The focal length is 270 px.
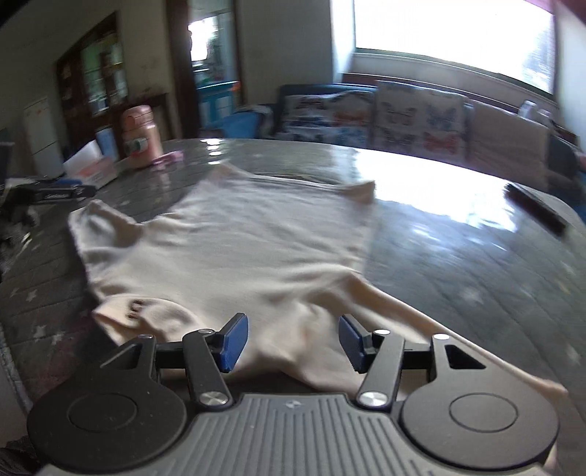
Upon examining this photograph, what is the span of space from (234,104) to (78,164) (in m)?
3.59

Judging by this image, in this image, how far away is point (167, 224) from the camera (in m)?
0.34

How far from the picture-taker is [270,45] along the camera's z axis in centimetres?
168.6

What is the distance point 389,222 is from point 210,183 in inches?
11.61

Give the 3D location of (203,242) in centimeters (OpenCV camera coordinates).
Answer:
(-10.9, -1.4, 31.9)

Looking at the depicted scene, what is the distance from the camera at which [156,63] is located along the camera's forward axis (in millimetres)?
2060

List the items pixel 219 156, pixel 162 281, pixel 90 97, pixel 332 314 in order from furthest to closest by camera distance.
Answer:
pixel 90 97
pixel 219 156
pixel 162 281
pixel 332 314

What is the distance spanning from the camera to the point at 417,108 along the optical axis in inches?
55.12

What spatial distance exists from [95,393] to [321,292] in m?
0.20

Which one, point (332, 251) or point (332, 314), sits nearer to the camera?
point (332, 314)

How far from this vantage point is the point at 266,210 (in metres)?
0.37

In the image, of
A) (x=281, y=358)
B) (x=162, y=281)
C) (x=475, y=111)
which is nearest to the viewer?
(x=281, y=358)

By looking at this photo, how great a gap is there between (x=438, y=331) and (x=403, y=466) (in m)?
0.19

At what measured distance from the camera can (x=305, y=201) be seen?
0.38 meters

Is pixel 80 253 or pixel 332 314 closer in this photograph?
pixel 332 314

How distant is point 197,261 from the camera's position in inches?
11.36

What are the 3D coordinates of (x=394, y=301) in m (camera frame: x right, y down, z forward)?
(0.084, 0.040, 0.212)

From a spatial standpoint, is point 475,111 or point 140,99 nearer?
point 475,111

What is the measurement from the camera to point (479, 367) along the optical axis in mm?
62

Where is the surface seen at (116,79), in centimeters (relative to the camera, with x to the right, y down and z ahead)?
(-237.3, -233.7, 250.3)

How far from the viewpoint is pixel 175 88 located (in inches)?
86.48

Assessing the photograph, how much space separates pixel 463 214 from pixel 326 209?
0.21m

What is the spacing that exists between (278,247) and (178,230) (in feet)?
0.46
